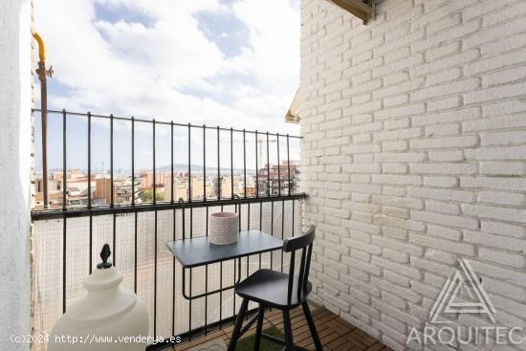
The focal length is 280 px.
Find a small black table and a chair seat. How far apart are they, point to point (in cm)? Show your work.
Small black table: at (220, 253), depth ~ 132.2 cm
Chair seat: at (271, 289), depth ~ 134.5 cm
Gap in the image plane ~ 29.5 cm
Depth gap = 134.5 - 132.2 = 2.3 cm
Total distance = sqrt(gap in the image plane**2 + depth gap**2) = sqrt(29.5**2 + 2.3**2) = 29.6 cm
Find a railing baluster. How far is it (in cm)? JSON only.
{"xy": [154, 233], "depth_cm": 156.7}
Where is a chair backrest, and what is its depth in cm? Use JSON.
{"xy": [303, 263], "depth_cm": 127.3}
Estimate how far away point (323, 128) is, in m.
1.953
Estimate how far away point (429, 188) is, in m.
1.383
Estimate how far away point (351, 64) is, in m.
1.748
